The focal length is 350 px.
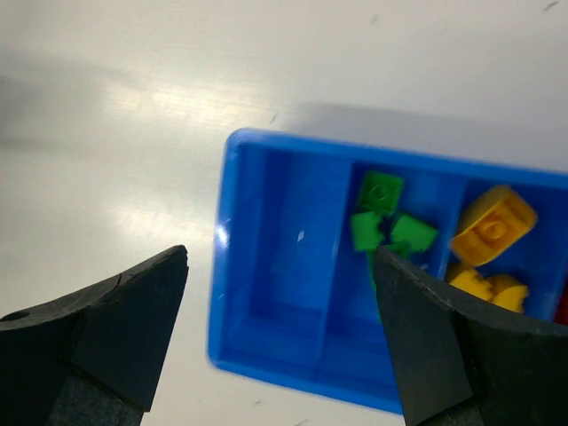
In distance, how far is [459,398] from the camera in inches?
2.90

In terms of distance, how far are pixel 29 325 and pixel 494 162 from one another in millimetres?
332

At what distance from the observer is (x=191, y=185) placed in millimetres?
354

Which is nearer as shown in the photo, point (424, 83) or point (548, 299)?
point (548, 299)

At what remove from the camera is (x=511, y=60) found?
0.28m

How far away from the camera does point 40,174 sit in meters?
0.38

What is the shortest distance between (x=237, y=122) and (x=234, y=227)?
0.11 metres

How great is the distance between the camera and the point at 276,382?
0.28m

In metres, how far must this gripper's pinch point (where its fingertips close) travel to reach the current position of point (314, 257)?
0.20

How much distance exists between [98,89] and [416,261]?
1.164 ft

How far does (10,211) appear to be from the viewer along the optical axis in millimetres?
400

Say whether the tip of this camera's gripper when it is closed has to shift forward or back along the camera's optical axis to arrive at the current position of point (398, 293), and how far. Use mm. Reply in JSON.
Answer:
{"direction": "back", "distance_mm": 34}

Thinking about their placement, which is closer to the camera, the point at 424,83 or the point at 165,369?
the point at 424,83

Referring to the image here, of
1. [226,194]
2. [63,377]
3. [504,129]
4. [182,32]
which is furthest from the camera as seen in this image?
[182,32]

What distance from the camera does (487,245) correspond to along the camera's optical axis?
27.2 cm

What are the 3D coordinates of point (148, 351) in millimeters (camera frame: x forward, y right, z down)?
(113, -46, 46)

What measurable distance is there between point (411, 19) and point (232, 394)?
41.7cm

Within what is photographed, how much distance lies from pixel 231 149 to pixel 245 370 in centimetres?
17.9

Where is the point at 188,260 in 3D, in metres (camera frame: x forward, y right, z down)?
(0.370, -0.109, 0.052)

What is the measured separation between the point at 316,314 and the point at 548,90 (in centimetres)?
28.4

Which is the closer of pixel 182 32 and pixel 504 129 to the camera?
pixel 504 129

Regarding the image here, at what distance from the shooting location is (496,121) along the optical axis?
294 mm

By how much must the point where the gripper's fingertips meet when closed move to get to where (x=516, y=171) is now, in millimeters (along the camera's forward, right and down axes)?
(73, 151, -44)

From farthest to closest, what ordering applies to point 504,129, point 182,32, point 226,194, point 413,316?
1. point 182,32
2. point 504,129
3. point 226,194
4. point 413,316

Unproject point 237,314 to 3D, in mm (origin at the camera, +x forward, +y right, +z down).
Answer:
(325, -50, 96)

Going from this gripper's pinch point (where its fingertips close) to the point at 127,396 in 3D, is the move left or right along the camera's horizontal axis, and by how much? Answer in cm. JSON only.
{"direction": "left", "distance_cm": 4.2}

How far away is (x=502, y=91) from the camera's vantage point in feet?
0.95
